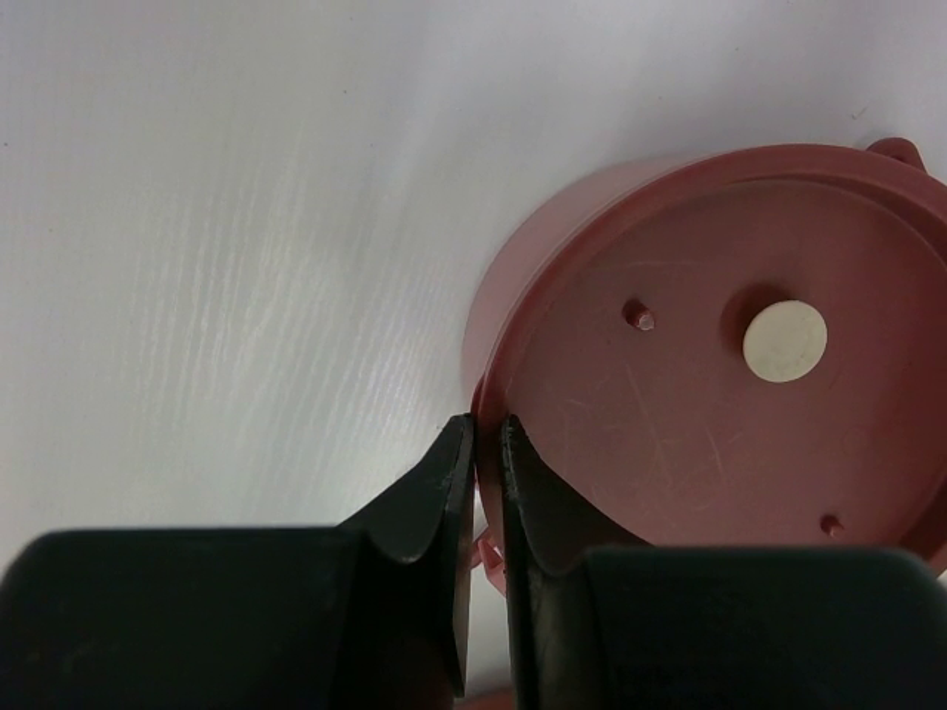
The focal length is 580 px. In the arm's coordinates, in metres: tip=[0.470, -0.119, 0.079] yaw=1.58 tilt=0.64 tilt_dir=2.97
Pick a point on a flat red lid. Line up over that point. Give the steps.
Flat red lid: pixel (696, 401)
Spot straight below the gripper: (466, 369)
Error right in the image ~ 0.055 m
Error up in the image ~ 0.005 m (as if seen from straight overhead; perspective puts the point's pixel below the landing spot)
Image right, in the arm's axes = (cos(yaw), sin(yaw)) = (cos(1.58), sin(1.58)) = (-0.009, 1.000)
Image up, in the arm's axes = (-sin(yaw), cos(yaw)) = (-1.000, -0.009)
Move = error right * image right + error up * image up = 0.055 * (-0.009, 1.000) + 0.005 * (-1.000, -0.009) = (-0.005, 0.055) m
New position = tip + move = (0.470, -0.119) + (-0.005, 0.055) = (0.465, -0.064) m
Distance to move = sqrt((-0.005)**2 + 0.055**2) = 0.055 m
Lined up already (within 0.02 m)? 0.055 >= 0.02, so no
